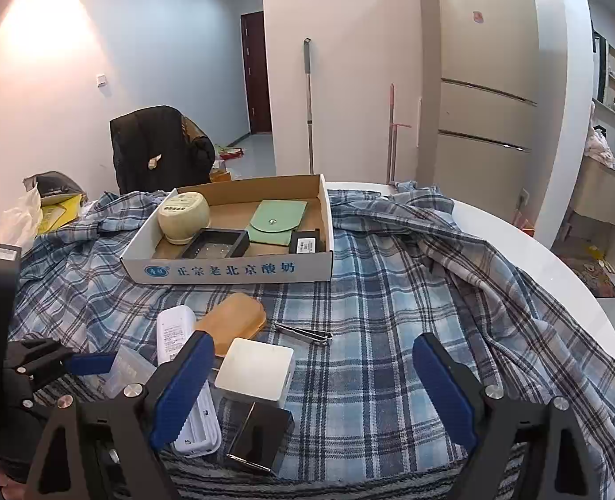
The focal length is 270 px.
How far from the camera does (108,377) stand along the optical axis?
0.532 ft

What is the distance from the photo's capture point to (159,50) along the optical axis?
1.82m

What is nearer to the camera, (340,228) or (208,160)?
(340,228)

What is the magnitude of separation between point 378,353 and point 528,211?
1.73 meters

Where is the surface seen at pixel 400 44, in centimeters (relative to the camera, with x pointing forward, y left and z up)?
(119.5, -53.6, 121.2)

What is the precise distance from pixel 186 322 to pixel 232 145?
3.99 metres

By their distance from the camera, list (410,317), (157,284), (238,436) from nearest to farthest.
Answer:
(238,436), (410,317), (157,284)

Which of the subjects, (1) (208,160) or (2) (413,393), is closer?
(2) (413,393)

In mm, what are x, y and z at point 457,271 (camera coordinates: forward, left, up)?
(242, -150, -20)

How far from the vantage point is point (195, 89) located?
2588mm

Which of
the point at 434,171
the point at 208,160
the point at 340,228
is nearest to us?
the point at 340,228

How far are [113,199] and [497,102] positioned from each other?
1465 mm

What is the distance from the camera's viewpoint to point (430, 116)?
1.18 meters

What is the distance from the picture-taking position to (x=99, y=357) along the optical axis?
0.518 ft

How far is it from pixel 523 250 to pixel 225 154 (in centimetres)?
334.7

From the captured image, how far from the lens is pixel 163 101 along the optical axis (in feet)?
6.90

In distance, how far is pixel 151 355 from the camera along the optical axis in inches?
8.05

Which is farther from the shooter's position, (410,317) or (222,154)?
(222,154)

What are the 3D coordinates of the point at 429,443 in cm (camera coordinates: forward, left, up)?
(13.6, -8.3, -13.0)

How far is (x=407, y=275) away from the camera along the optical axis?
10.95 inches

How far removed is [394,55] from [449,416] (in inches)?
68.80

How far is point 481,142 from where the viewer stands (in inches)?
40.20

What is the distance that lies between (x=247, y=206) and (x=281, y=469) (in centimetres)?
35.5
